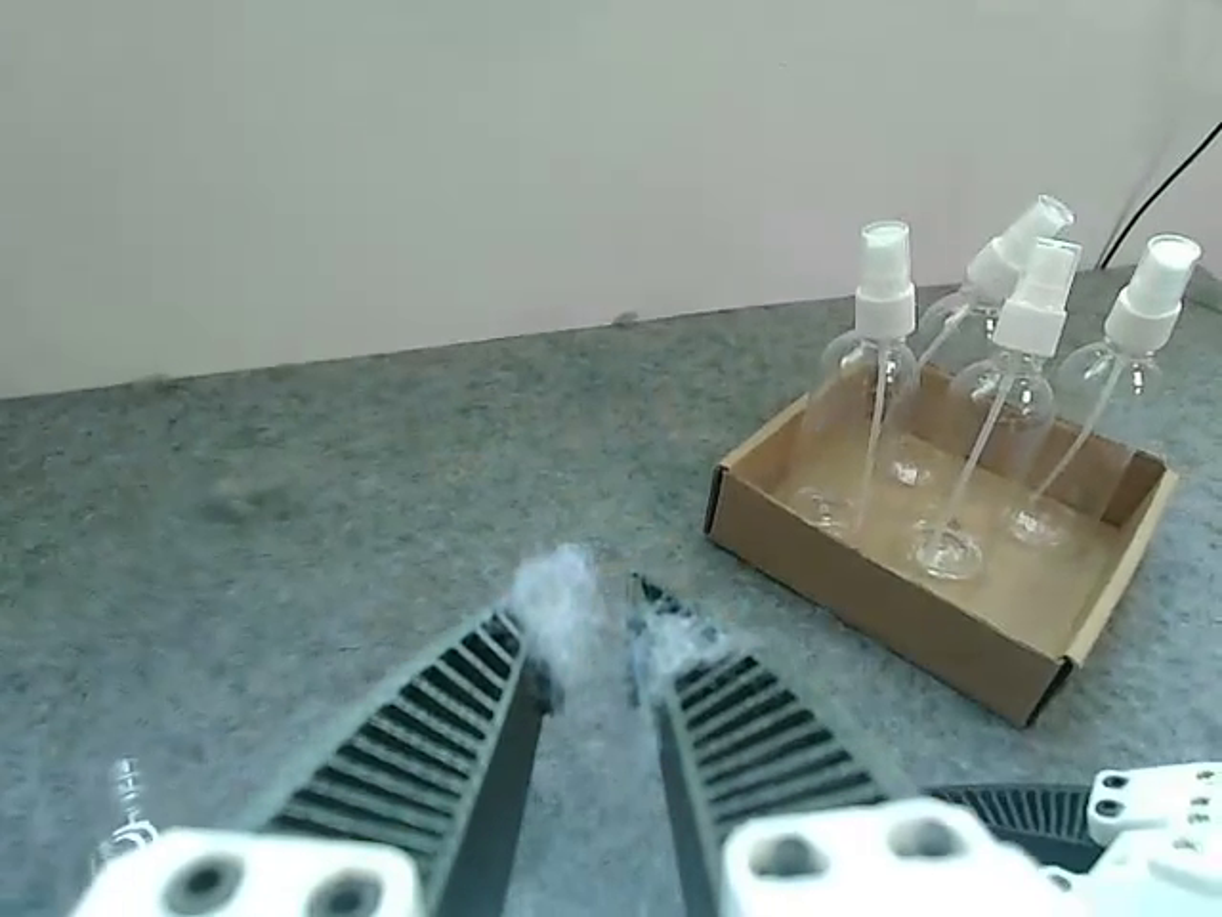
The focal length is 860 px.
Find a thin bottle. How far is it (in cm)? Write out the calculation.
Position in the image: (860, 400)
Endpoints: (822, 362), (913, 391)
Size in the image = √((913 − 822)² + (391 − 362)²) = 96 px
Real size ≈ 4.0 cm
Distance from the camera = focal length × real size / size in the image = 860 × 4.0 / 96 = 35.8 cm
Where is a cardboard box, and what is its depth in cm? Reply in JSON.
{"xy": [1003, 635], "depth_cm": 30.5}
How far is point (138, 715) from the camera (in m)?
0.298
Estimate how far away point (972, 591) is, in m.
0.373
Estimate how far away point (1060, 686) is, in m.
0.305
